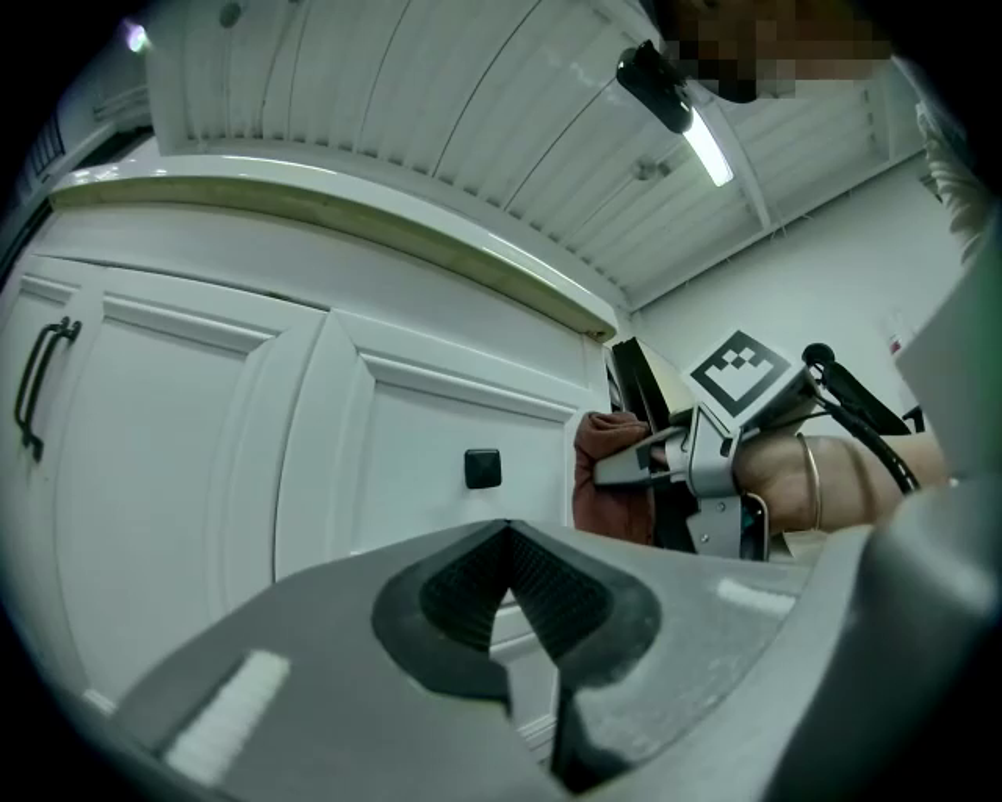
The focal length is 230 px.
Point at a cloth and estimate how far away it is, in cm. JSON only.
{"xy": [609, 511], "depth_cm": 19.6}
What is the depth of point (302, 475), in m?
0.123
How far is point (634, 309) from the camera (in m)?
2.644
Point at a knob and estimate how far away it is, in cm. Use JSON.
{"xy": [482, 469], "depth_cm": 17.8}
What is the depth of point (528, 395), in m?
0.234
